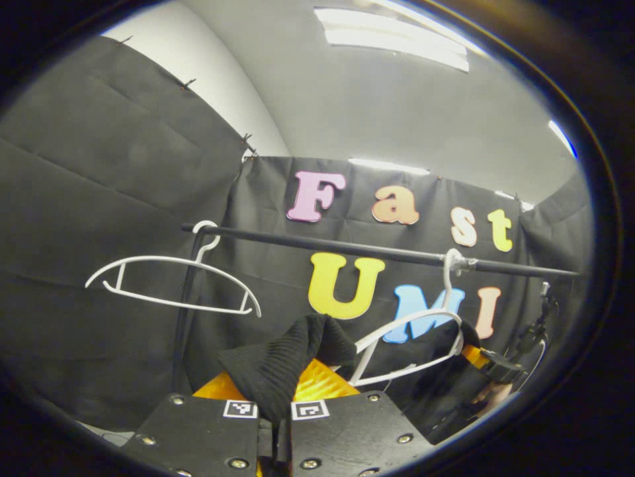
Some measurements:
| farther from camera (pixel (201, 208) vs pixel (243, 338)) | Pixel (201, 208) |
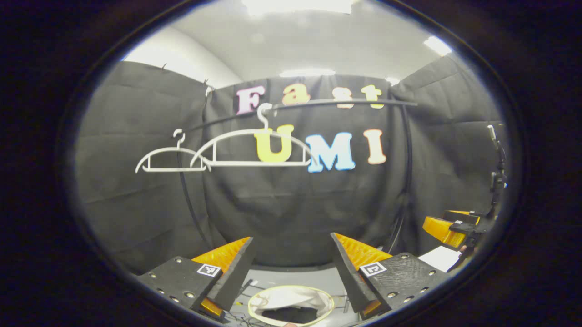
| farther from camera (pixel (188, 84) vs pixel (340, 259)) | Pixel (188, 84) |
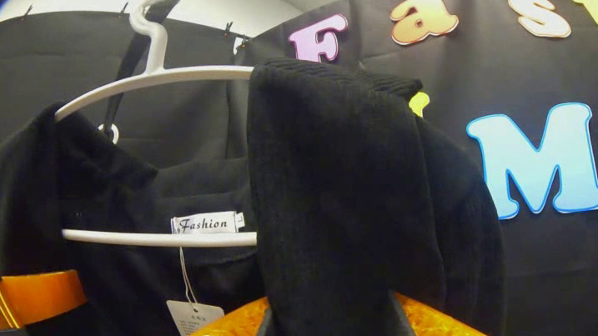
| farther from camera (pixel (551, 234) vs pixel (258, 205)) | Pixel (551, 234) |
